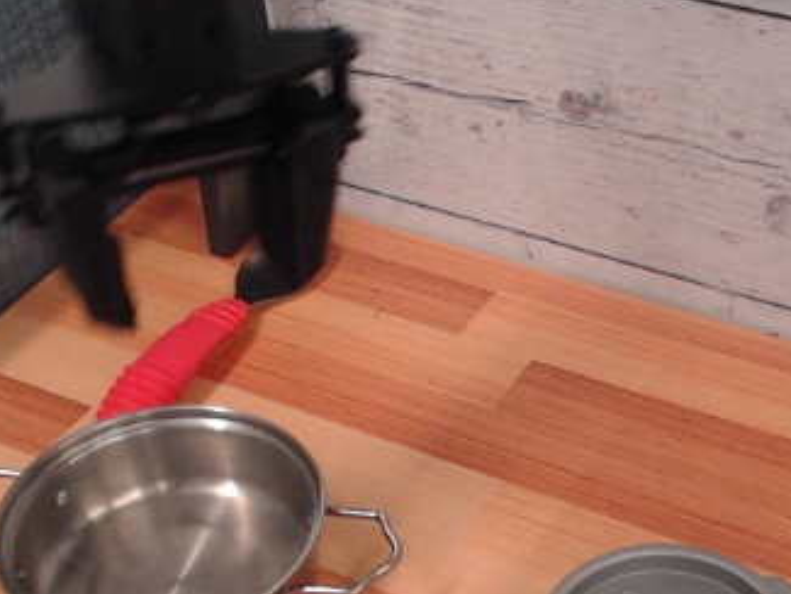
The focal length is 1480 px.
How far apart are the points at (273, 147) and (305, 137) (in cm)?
1.3
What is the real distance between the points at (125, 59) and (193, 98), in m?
0.019
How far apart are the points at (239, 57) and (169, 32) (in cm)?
3.2
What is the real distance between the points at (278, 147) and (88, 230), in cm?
5.7
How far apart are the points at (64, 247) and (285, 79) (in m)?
0.073
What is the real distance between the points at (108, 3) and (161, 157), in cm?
4.3
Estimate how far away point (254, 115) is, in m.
0.405
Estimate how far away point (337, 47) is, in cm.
39.7
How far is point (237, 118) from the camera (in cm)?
40.3
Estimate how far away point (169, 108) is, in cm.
37.3
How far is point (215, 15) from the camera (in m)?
0.365
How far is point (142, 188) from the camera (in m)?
0.392
